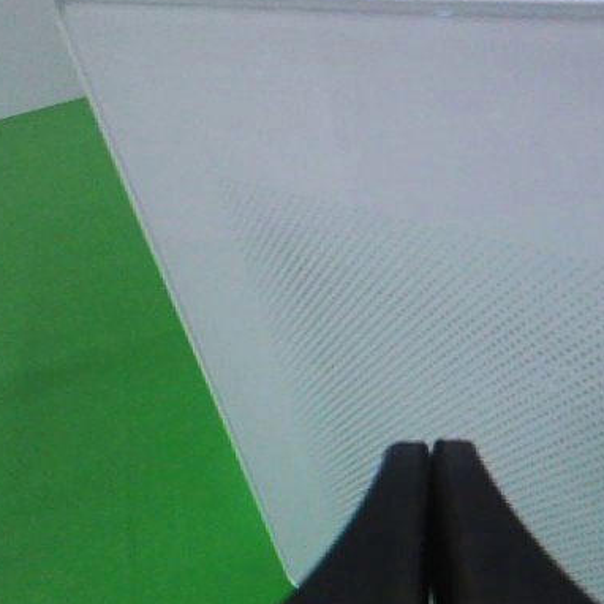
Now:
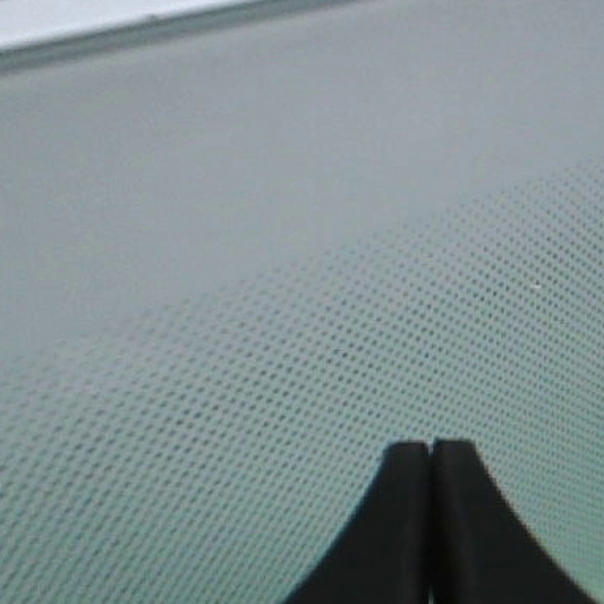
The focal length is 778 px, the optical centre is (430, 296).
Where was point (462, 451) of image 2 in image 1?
on the gripper
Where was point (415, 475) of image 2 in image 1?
on the gripper
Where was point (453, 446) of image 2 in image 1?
on the gripper
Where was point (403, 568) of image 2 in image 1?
on the gripper
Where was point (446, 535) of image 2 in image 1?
on the gripper
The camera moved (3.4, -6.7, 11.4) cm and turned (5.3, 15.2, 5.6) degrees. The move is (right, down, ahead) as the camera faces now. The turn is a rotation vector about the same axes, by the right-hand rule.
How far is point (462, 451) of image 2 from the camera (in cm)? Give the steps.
Match in image 1: it moves with the camera, so can't triangulate
Estimated depth ≈ 11.2 cm
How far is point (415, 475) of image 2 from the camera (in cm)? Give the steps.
Match in image 1: it moves with the camera, so can't triangulate
Estimated depth ≈ 10.3 cm
